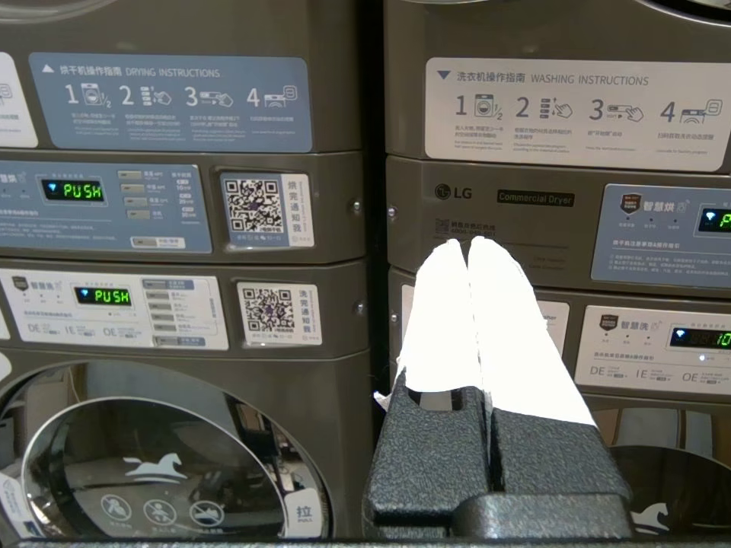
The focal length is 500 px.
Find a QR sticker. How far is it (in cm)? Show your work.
Location: (279, 305)
Opposite edges: (242, 313), (318, 313)
Apparent size = 318 - 242 = 76 px
True size ≈ 9.6 cm
Distance from the camera = focal length × true size / apparent size = 500 × 9.6 / 76 = 63.2 cm
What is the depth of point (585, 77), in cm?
45.2
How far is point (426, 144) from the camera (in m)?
0.503
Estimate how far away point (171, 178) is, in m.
0.549
